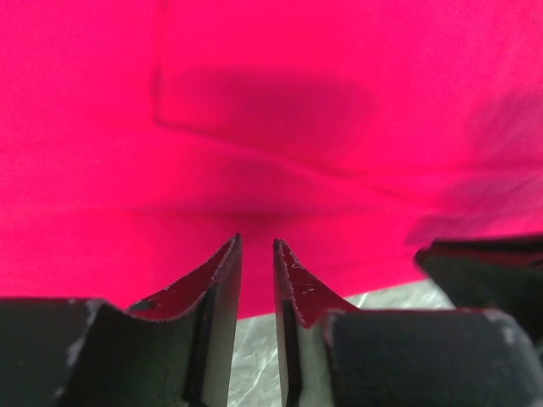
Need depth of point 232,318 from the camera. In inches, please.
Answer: 4.3 inches.
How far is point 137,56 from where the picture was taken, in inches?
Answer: 5.4 inches.
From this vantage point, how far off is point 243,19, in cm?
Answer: 15.1 centimetres.
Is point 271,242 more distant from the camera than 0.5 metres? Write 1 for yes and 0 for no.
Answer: 0
